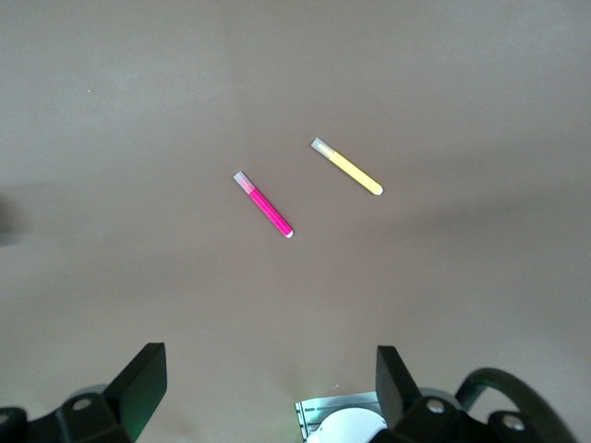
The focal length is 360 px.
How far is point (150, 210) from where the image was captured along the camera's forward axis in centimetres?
58.3

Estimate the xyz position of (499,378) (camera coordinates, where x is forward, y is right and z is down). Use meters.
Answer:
(0.119, 0.067, 0.052)

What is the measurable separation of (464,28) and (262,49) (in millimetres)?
280

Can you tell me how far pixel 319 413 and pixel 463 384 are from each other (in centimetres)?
65.4

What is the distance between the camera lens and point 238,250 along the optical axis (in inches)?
23.64

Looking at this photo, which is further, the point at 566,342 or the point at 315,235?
the point at 566,342

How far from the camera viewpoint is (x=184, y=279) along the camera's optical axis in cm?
62.1

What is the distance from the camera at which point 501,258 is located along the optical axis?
0.591 meters

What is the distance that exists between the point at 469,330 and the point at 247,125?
524 mm

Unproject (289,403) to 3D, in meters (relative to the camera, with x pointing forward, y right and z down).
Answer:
(0.703, -0.016, 0.358)

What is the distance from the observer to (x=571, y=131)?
1.716 ft

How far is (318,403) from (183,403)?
0.270 metres

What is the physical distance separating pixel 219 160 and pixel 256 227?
0.122 meters

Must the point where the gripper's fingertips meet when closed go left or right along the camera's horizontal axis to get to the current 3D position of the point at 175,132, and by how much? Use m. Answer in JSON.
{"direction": "left", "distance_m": 0.175}

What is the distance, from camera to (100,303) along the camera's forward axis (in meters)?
0.643

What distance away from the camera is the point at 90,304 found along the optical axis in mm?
644

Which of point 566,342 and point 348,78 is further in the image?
point 566,342

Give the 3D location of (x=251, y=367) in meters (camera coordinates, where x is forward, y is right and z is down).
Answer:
(0.677, -0.088, 0.276)

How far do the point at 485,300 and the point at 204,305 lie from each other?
493 mm

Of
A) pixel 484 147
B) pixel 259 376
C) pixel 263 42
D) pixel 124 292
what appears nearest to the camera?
pixel 263 42

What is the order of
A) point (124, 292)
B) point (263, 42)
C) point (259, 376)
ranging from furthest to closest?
point (259, 376), point (124, 292), point (263, 42)

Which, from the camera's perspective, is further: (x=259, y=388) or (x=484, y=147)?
(x=259, y=388)

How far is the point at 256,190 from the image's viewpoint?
22.22 inches

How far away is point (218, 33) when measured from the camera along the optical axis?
0.497 m

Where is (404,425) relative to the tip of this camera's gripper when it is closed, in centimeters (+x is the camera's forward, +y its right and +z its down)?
(-6.9, 3.9, -0.5)

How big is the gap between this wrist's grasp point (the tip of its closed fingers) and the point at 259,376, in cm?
57.3

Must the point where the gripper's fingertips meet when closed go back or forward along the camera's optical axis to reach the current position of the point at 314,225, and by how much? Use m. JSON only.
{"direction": "forward", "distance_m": 0.418}
